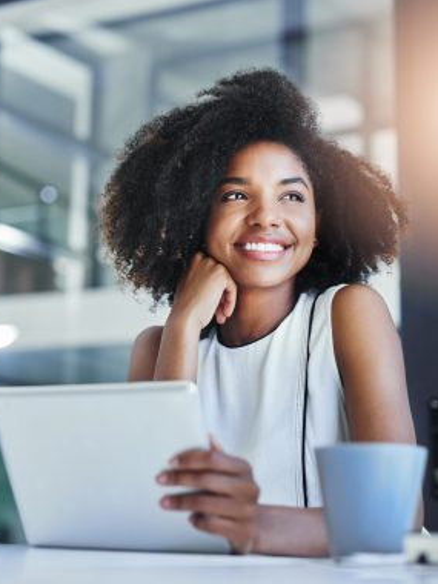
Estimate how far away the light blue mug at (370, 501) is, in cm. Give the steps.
Endpoints: (372, 443), (372, 557)
Real size: about 10.4 cm
Size in the image = 557 - 443 = 114 px
Focal length: about 1130 px
Depth = focal length * real size / size in the image = 1130 * 10.4 / 114 = 103.1 cm
